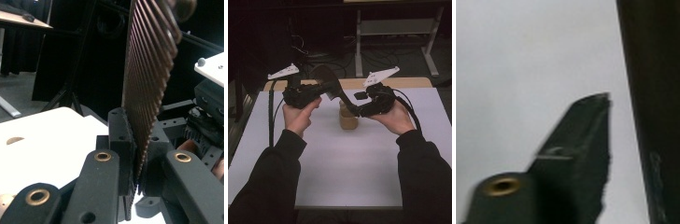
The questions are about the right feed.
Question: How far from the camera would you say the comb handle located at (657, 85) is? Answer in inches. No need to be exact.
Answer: 3 inches

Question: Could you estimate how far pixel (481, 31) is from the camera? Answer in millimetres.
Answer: 439 millimetres

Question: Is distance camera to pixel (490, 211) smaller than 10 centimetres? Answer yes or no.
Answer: yes

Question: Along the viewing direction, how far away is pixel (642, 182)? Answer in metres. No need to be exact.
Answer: 0.29 metres

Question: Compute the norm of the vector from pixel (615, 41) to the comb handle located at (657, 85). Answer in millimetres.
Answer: 321 millimetres

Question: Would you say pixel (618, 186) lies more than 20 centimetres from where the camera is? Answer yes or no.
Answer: yes

